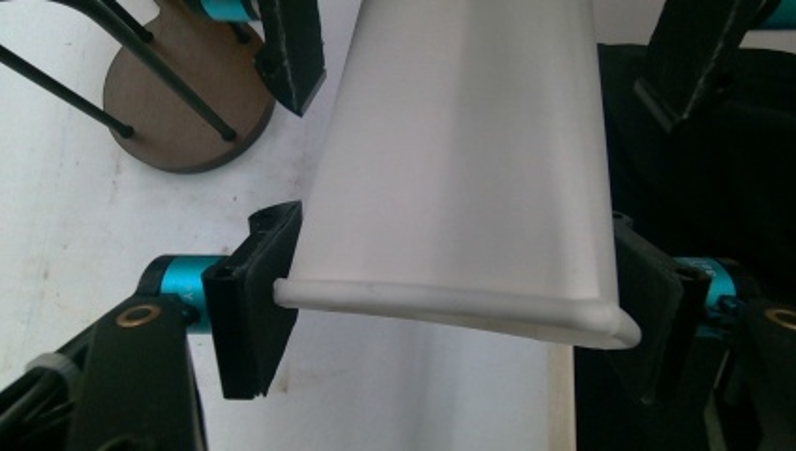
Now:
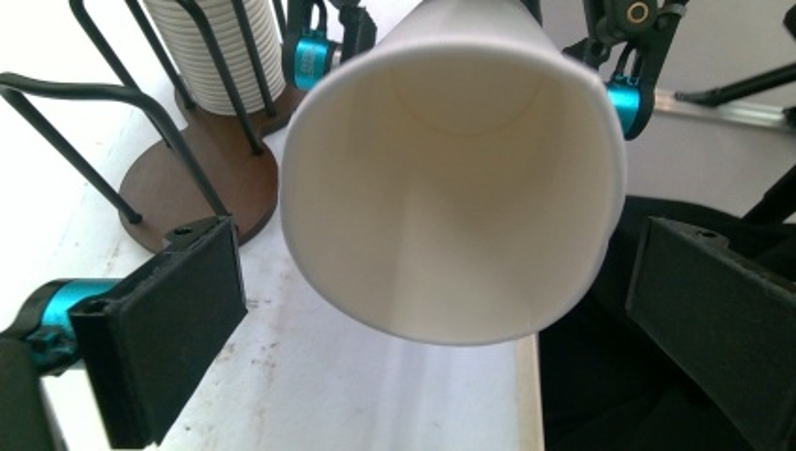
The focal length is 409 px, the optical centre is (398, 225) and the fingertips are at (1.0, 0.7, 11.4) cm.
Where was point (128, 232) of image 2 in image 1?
[123, 147]
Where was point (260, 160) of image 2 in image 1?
[248, 49]
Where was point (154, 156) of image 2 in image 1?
[129, 58]
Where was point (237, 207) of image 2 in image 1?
[231, 108]
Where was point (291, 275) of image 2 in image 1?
[301, 180]
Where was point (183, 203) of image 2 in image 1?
[172, 109]
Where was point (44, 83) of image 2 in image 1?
out of view
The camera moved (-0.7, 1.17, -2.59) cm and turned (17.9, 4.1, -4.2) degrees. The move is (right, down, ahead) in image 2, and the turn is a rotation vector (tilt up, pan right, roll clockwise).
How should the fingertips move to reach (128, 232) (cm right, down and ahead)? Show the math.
Same point in image 1: (123, 147)
Lens distortion: small
Corrected for the turn = (123, 147) rotated by (-17.9, -4.1, 4.2) degrees = (86, 253)
Disparity in x = 86 − 128 = -42 px
Pixels from centre = 86 − 398 = -312 px
Depth = (focal length × move right − pixels from centre × move ahead) ÷ disparity = (409 × (-0.7) − (-312) × (-2.59)) ÷ (-42) = (-286.3 − 808.08) ÷ (-42) = -1094.38 ÷ (-42) = 26.1 cm
Right of the camera = (x − centre x) × depth ÷ focal length = (128 − 398) × 26.1 ÷ 409 = -17.2 cm
Down from the camera = (y − centre y) × depth ÷ focal length = (232 − 225) × 26.1 ÷ 409 = 0.4 cm
Offset = (right, down, depth) − fingertips = (-17.2, 0.4, 26.1) − (1.0, 0.7, 11.4) = (-18.2, -0.3, 14.7) cm
Would the fingertips close on that exact spot? no
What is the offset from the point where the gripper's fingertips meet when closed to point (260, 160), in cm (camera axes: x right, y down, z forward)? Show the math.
Same point in image 1: (248, 49)
Lens distortion: small
Corrected for the turn = (248, 49) rotated by (-17.9, -4.1, 4.2) degrees = (236, 173)
Disparity in x = 236 − 260 = -24 px
Pixels from centre = 236 − 398 = -162 px
Depth = (focal length × move right − pixels from centre × move ahead) ÷ disparity = (409 × (-0.7) − (-162) × (-2.59)) ÷ (-24) = (-286.3 − 419.58) ÷ (-24) = -705.88 ÷ (-24) = 29.4 cm
Right of the camera = (x − centre x) × depth ÷ focal length = (260 − 398) × 29.4 ÷ 409 = -9.9 cm
Down from the camera = (y − centre y) × depth ÷ focal length = (160 − 225) × 29.4 ÷ 409 = -4.7 cm
Offset = (right, down, depth) − fingertips = (-9.9, -4.7, 29.4) − (1.0, 0.7, 11.4) = (-10.9, -5.4, 18.0) cm
Would the fingertips close on that exact spot? no
